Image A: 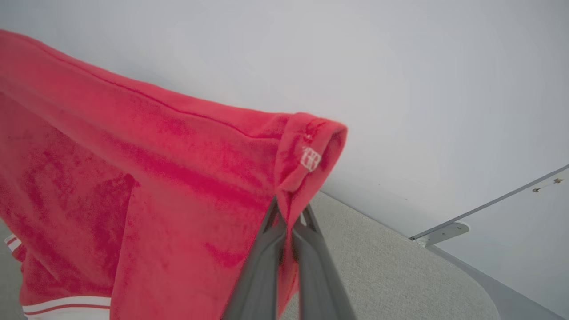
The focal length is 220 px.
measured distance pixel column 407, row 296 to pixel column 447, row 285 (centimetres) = 8.6
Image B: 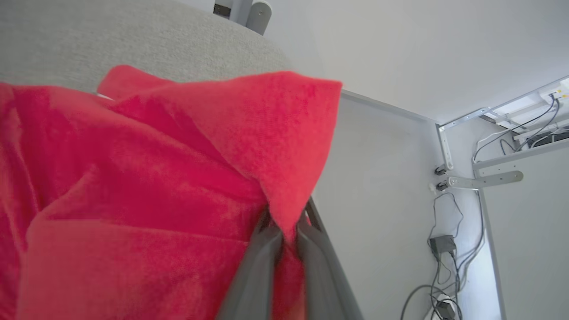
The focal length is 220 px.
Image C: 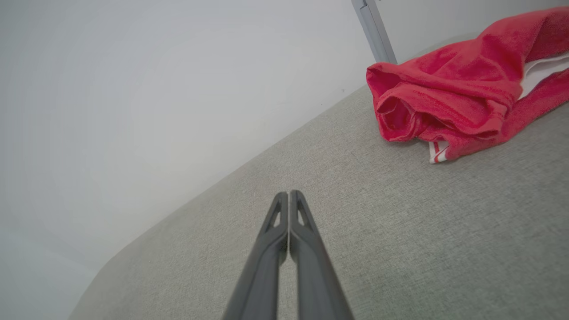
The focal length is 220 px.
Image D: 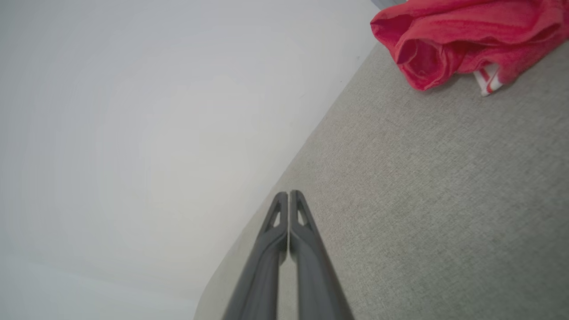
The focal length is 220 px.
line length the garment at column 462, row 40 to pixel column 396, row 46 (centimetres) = 5.0
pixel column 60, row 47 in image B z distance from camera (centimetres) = 20.0
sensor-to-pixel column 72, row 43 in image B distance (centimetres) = 20.3
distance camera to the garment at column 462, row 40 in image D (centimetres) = 15.9
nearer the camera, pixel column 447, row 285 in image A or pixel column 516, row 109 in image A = pixel column 516, row 109 in image A
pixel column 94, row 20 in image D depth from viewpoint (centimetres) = 38.2
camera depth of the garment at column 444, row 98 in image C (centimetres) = 18.8
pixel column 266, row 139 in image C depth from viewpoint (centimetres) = 63.8
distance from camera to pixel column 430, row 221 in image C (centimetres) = 16.7
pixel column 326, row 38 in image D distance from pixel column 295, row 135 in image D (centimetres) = 24.7
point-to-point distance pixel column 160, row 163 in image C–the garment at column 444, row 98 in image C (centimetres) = 67.3
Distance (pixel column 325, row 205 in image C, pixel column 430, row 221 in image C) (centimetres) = 9.6
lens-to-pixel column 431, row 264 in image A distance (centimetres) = 37.0
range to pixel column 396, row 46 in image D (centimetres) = 19.6
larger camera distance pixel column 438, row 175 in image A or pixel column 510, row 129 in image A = pixel column 438, row 175 in image A
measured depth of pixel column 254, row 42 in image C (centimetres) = 52.1
